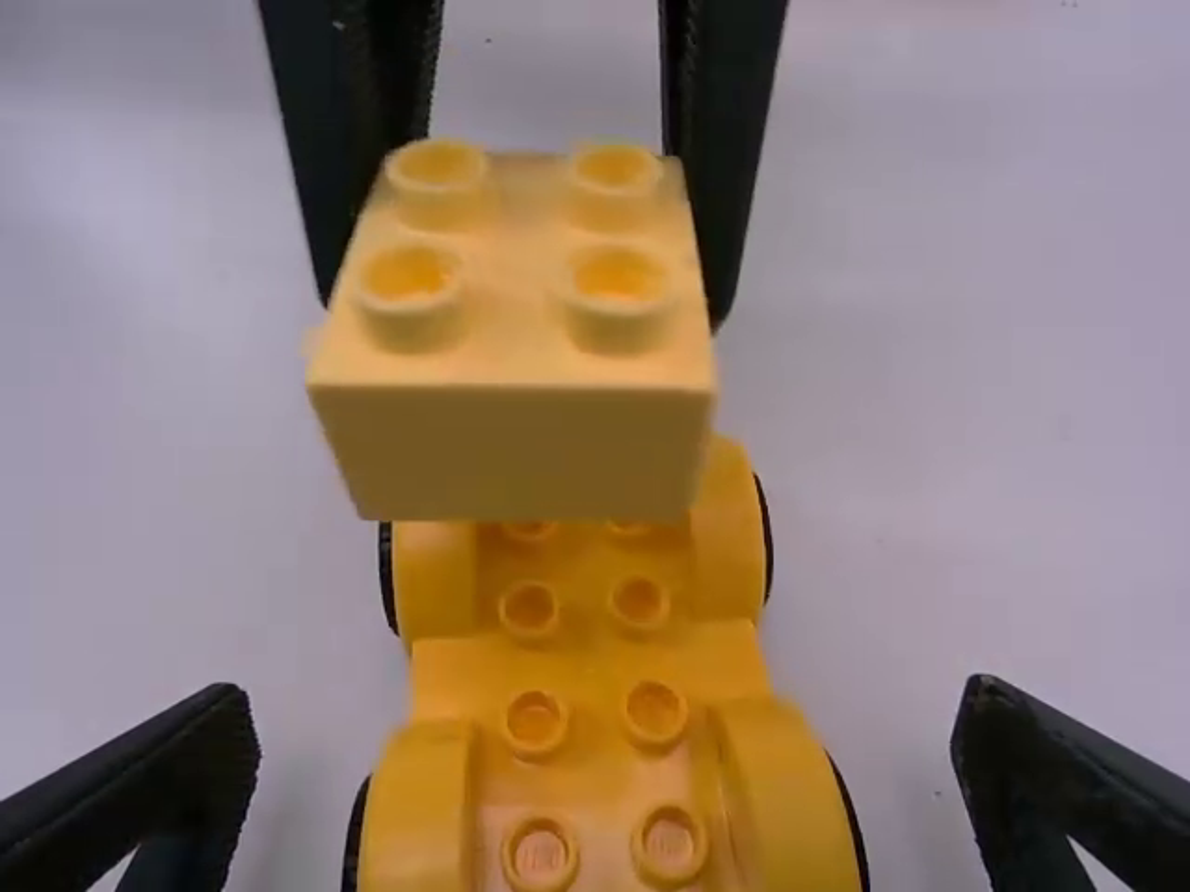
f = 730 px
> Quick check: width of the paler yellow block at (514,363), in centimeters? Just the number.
3
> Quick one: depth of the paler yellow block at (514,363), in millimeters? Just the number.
59
